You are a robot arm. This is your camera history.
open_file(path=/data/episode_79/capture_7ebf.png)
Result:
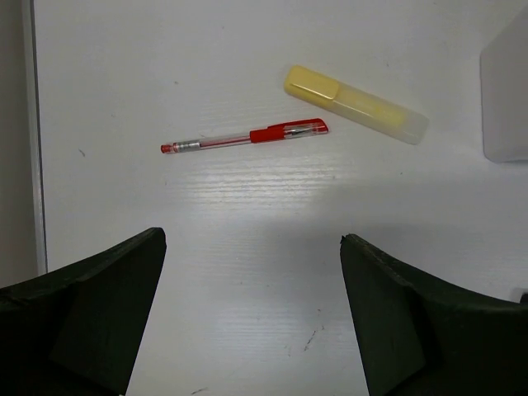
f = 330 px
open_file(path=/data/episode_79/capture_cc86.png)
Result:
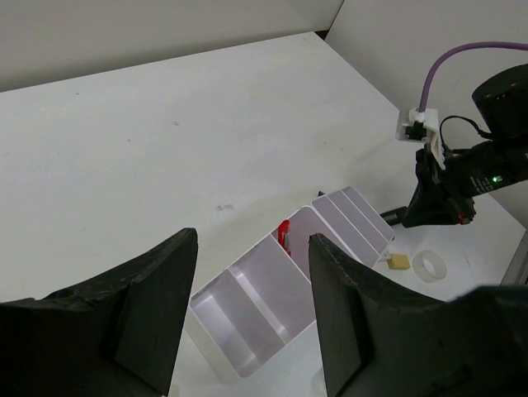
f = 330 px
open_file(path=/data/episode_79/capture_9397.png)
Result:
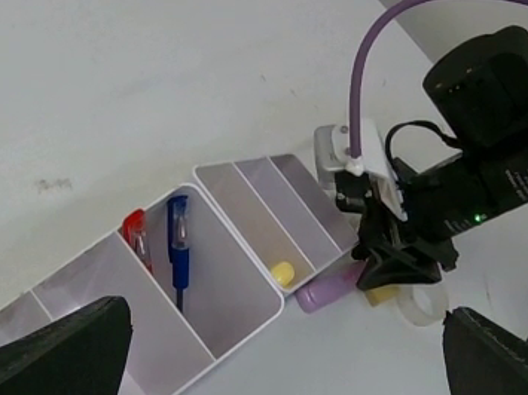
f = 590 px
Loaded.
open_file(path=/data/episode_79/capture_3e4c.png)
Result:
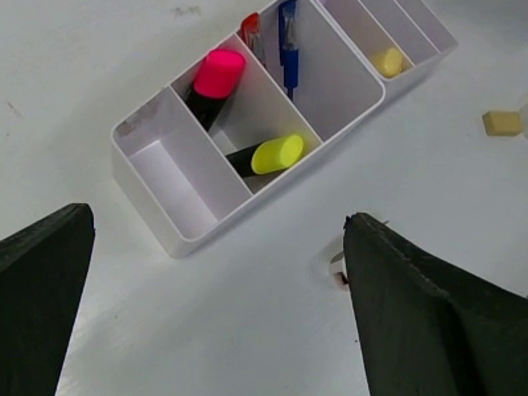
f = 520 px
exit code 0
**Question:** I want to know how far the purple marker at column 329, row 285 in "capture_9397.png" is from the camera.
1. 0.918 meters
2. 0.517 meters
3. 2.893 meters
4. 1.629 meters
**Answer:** 2. 0.517 meters

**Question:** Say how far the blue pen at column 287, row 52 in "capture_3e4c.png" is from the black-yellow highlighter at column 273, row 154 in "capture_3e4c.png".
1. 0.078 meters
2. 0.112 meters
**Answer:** 1. 0.078 meters

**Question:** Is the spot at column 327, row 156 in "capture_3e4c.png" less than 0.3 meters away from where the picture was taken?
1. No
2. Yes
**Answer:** 1. No

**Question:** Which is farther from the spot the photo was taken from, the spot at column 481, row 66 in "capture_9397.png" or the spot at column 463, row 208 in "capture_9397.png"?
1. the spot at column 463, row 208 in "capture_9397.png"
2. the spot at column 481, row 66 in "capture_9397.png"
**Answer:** 1. the spot at column 463, row 208 in "capture_9397.png"

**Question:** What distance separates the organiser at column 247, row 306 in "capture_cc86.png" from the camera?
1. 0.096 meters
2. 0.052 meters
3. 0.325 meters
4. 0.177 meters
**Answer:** 3. 0.325 meters

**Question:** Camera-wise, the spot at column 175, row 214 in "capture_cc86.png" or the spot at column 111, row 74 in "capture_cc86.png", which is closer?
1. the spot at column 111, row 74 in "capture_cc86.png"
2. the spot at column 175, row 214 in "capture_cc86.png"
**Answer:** 2. the spot at column 175, row 214 in "capture_cc86.png"

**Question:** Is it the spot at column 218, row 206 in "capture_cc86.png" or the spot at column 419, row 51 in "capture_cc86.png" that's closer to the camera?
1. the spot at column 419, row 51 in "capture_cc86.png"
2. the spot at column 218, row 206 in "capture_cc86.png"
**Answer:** 2. the spot at column 218, row 206 in "capture_cc86.png"

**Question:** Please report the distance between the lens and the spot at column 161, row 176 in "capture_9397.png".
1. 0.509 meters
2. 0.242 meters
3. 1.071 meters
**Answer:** 1. 0.509 meters

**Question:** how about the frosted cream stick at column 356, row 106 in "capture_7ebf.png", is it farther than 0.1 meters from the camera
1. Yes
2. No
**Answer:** 1. Yes

